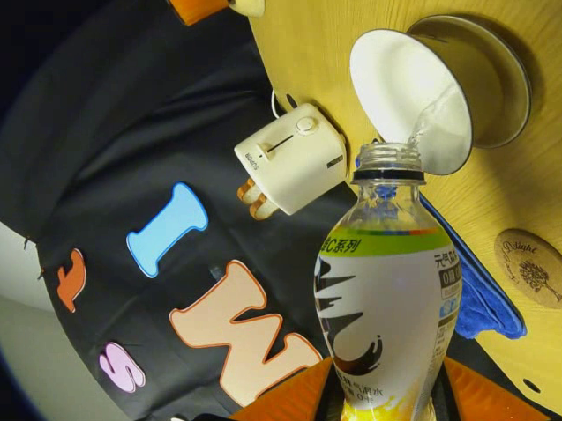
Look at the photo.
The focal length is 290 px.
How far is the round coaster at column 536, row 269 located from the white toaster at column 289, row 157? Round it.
36 cm

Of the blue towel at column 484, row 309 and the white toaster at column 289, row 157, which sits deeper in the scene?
the white toaster

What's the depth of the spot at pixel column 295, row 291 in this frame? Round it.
69 cm

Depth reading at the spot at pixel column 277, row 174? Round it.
43 cm

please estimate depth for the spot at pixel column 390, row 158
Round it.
10 cm

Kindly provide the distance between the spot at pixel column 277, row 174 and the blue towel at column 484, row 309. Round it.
38 cm

